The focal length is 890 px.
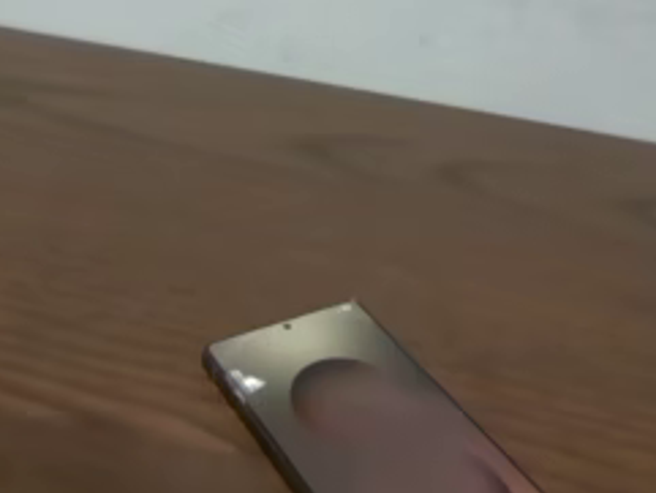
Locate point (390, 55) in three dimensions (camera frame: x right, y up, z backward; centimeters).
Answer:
(4.3, 13.3, -61.4)

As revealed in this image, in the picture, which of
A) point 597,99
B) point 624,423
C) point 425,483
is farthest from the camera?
point 597,99

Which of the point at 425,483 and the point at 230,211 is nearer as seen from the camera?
the point at 425,483

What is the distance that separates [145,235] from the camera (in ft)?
1.405

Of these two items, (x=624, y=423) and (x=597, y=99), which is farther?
(x=597, y=99)

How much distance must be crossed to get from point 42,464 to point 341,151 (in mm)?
287

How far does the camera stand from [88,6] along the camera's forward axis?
0.606m

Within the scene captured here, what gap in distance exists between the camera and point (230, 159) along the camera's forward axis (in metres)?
0.504

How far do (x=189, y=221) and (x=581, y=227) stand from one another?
8.70 inches

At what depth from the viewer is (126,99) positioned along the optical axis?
0.545 metres

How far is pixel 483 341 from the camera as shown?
404mm

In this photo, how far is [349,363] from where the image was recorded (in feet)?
1.193

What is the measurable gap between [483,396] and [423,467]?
2.35 inches

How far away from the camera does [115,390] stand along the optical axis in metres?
0.340

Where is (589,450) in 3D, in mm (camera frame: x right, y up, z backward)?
(103, -81, -358)

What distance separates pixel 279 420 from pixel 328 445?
0.021 meters

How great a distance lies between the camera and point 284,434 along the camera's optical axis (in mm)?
327

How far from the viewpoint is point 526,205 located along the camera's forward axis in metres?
0.517

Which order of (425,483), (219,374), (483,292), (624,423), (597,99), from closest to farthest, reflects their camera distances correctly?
(425,483)
(219,374)
(624,423)
(483,292)
(597,99)

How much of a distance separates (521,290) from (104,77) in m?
0.300

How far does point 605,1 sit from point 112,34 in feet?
1.108

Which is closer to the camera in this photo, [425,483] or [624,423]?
[425,483]

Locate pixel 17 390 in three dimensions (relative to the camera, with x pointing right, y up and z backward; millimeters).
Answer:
(-117, -54, -331)
